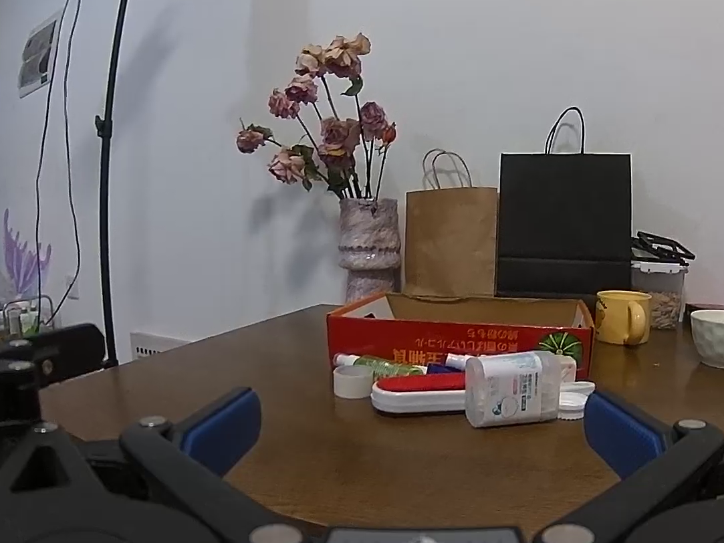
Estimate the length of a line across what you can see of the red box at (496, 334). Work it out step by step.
True size ≈ 32.8 cm
Edges: (327, 324), (592, 340)
Size in pixels = √((592 - 327)² + (340 - 324)²) = 265 px
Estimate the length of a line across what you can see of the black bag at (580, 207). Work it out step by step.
True size ≈ 25.3 cm
Edges: (498, 204), (631, 209)
Size in pixels = √((631 - 498)² + (209 - 204)²) = 133 px
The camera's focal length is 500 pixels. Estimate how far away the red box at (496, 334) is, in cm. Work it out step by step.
Depth = focal length × true size / size in pixels = 500 × 32.8 / 265 = 61.9 cm
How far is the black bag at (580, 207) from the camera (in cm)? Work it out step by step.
Depth = focal length × true size / size in pixels = 500 × 25.3 / 133 = 95.1 cm
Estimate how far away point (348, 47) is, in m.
0.793
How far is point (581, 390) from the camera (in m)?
0.496
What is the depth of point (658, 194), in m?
0.938
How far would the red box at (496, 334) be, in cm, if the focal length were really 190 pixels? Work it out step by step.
Depth = focal length × true size / size in pixels = 190 × 32.8 / 265 = 23.5 cm
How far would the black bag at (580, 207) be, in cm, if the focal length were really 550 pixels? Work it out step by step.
Depth = focal length × true size / size in pixels = 550 × 25.3 / 133 = 104.6 cm
